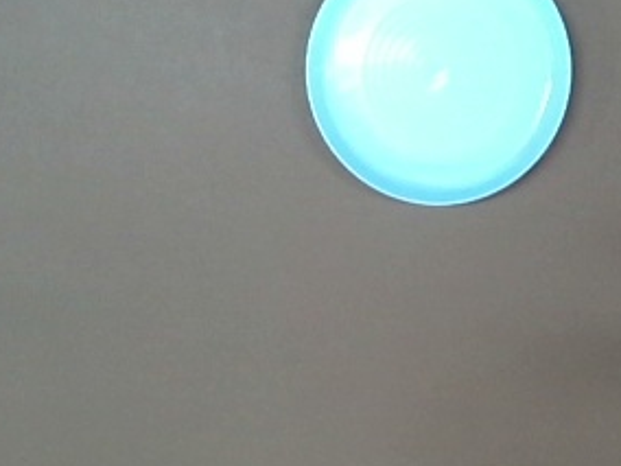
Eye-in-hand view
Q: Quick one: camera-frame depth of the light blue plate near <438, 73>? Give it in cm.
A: Roughly 59.9 cm.
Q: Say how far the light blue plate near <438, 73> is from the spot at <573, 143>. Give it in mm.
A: 109 mm
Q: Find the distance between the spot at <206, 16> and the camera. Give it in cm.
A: Approximately 63.2 cm.
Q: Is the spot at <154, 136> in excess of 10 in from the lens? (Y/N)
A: Y
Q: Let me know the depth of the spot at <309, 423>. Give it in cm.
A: 65.7 cm from the camera.
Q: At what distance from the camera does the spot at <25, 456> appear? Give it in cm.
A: Roughly 71.0 cm.
